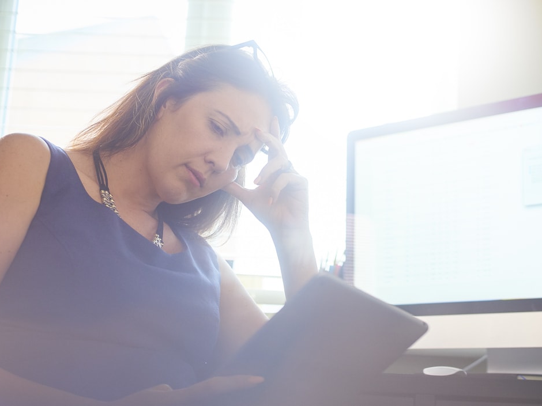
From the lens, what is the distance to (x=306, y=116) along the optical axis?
202cm

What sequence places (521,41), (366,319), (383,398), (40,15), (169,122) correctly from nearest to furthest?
(366,319) → (383,398) → (169,122) → (521,41) → (40,15)

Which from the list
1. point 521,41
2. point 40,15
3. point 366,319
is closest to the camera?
point 366,319

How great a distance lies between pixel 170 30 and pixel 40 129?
1.79 feet

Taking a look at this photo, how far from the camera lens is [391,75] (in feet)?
6.56

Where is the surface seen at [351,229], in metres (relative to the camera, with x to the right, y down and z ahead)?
(0.18, 0.06, 1.40)

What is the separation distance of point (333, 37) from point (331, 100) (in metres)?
0.22

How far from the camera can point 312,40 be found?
210 cm

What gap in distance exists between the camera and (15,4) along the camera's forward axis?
2.30 meters

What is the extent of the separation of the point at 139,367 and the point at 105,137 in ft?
1.48

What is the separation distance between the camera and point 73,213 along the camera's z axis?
1.05 meters

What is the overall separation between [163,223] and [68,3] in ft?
4.33

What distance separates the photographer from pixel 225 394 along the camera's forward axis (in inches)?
28.9

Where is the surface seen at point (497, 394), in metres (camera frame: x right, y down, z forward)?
(0.31, 0.27, 0.89)

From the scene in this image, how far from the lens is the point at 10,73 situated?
7.39ft

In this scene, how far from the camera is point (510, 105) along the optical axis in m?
1.25

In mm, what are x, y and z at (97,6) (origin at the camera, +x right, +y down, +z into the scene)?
(-599, -680, 2251)

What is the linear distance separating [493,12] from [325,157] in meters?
0.63

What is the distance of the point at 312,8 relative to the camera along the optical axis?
2.14 metres

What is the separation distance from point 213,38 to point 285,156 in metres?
0.98

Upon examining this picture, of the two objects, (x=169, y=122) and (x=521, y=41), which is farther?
(x=521, y=41)

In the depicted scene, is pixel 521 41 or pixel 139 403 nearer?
pixel 139 403

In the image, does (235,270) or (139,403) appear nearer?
(139,403)
